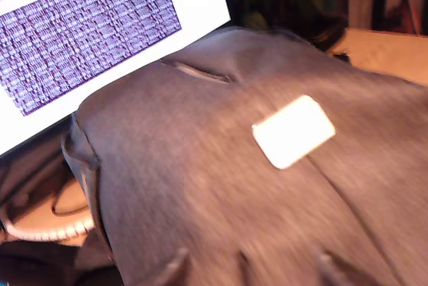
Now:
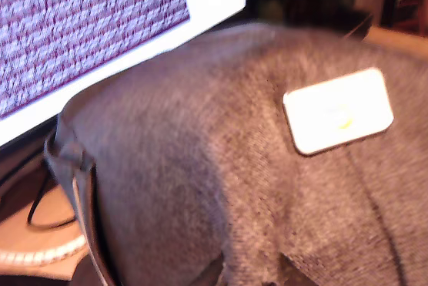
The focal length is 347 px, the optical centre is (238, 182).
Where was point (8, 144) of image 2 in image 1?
[34, 138]
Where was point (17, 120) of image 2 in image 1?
[40, 118]
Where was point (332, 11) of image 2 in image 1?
[311, 18]
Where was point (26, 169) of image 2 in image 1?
[49, 168]
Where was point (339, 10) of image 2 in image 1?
[318, 17]
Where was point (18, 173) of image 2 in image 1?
[43, 170]
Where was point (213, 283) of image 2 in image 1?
on the gripper
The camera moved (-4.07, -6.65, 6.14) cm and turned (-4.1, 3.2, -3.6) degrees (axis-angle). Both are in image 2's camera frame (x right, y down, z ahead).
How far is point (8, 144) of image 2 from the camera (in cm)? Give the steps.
Same point in image 1: (34, 138)
Lens distortion: small
With the camera's turn undone = (34, 138) rotated by (4.1, -3.2, 3.6) degrees = (8, 96)
Parallax in y = 96 − 144 = -48 px
Pixels from centre = 96 − 182 = -86 px
Depth = (focal length × move down − pixels from centre × move ahead) / parallax = (347 × (-6.65) − (-86) × 6.14) / (-48) = (-2307.55 − (-528.04)) / (-48) = -1779.51 / (-48) = 37.1 cm
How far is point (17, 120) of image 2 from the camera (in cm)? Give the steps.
Same point in image 1: (40, 118)
Lens distortion: small
With the camera's turn undone = (40, 118) rotated by (4.1, -3.2, 3.6) degrees = (15, 76)
Parallax in y = 76 − 120 = -44 px
Pixels from centre = 76 − 182 = -106 px
Depth = (focal length × move down − pixels from centre × move ahead) / parallax = (347 × (-6.65) − (-106) × 6.14) / (-44) = (-2307.55 − (-650.84)) / (-44) = -1656.71 / (-44) = 37.7 cm
